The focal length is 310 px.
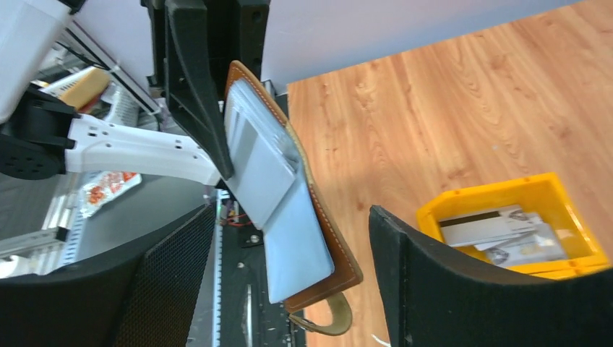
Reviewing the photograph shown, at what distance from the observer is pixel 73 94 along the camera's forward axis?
0.78 meters

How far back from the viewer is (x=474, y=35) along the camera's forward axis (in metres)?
0.65

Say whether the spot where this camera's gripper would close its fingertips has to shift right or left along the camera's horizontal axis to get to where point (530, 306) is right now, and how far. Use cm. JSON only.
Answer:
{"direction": "right", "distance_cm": 4.1}

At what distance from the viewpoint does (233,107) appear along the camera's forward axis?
0.666 ft

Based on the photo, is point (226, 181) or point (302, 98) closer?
point (226, 181)

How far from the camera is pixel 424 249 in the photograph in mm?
90

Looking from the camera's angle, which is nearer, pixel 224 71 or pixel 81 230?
pixel 224 71

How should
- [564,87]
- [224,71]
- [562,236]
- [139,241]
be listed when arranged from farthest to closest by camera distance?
[564,87] > [562,236] > [224,71] > [139,241]

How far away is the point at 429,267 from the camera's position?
7.9cm

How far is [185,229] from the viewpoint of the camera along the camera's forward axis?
113mm

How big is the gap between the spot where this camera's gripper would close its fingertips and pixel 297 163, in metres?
0.04

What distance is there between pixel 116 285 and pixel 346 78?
68.0 cm

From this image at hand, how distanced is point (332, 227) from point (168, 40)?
6.32 inches

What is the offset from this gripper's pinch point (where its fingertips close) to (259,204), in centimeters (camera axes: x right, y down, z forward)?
(-2.6, 0.4, 7.3)

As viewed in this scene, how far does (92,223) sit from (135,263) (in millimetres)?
751

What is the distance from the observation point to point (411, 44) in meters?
0.70

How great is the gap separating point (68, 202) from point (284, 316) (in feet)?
2.04

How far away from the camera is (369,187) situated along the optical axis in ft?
1.80

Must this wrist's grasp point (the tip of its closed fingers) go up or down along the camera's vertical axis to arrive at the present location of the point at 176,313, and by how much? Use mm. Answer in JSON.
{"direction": "down", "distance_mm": 29}

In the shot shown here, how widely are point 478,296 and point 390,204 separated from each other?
0.48 meters

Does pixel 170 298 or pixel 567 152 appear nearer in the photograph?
pixel 170 298

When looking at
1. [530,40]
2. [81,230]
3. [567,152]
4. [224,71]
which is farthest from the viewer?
[81,230]

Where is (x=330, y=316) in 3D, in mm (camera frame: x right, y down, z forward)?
(40, 217, 463)

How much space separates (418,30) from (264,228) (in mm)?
629

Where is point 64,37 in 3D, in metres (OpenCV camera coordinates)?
(-0.457, -0.256, 0.589)

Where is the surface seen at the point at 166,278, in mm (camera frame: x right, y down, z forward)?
(-43, 34, 98)

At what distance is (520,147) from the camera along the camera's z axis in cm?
50.9
